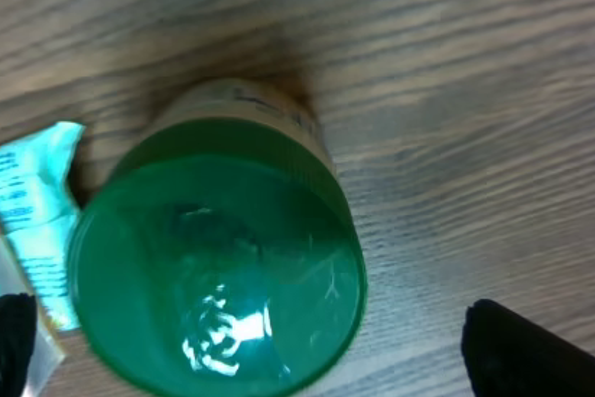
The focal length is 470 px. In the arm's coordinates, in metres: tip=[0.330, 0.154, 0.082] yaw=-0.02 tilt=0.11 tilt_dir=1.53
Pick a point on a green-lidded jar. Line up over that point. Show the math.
Green-lidded jar: pixel (218, 283)
Where the gripper would land: (250, 317)
Gap right in the image ≈ -0.006 m
Gap up in the image ≈ 0.007 m
Image right, in the arm's axes = (cos(yaw), sin(yaw)) = (cos(-0.02), sin(-0.02)) = (1.000, -0.020)
Image up, in the arm's axes = (-sin(yaw), cos(yaw)) = (0.020, 1.000)
Move = gap right × image right + gap up × image up = -0.006 × (1.000, -0.020) + 0.007 × (0.020, 1.000) = (-0.006, 0.007) m
Target = tip + move = (0.330, 0.154) + (-0.006, 0.007) = (0.324, 0.161) m
Length of the move = √((-0.006)² + 0.007²) = 0.009 m
Lined up before the move (within 0.02 m)? 0.009 < 0.02, so yes
